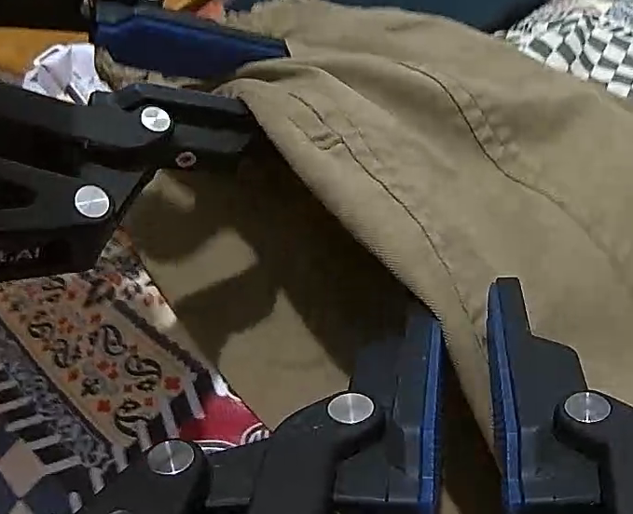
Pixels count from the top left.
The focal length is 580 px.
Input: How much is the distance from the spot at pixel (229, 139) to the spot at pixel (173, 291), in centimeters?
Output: About 6.3 cm apart.
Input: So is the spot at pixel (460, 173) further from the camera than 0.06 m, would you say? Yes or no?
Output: Yes
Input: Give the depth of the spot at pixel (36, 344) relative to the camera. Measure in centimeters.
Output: About 18.0 cm from the camera.
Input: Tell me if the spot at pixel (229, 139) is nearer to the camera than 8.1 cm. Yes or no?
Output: No
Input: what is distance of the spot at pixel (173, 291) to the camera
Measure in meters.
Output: Around 0.181 m.
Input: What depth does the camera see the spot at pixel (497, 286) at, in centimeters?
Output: It's roughly 11.4 cm from the lens.
